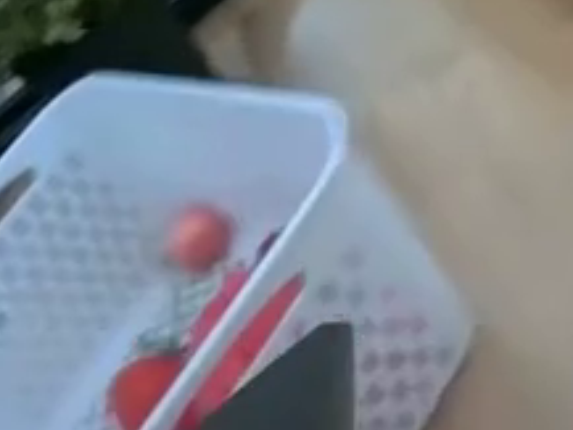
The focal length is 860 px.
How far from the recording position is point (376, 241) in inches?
8.88

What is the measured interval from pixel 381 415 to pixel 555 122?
0.12 meters

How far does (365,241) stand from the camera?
0.22 m

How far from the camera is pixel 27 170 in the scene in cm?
36.9

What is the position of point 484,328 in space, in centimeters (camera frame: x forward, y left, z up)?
(25.4, -6.0, -3.4)

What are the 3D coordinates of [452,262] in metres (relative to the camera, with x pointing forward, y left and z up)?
(0.280, -0.056, -0.016)

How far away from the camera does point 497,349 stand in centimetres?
24.6

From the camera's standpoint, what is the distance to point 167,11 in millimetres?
457

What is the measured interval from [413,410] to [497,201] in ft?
0.27

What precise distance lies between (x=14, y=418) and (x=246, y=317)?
170mm

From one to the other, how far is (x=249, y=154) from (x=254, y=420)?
224mm

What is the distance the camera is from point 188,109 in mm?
300

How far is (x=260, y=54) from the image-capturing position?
1.573ft

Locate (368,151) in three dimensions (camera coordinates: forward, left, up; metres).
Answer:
(0.354, -0.035, 0.026)

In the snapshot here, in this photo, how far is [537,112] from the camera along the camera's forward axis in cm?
30.0

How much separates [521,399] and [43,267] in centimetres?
22.4

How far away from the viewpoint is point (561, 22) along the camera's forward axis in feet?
1.06
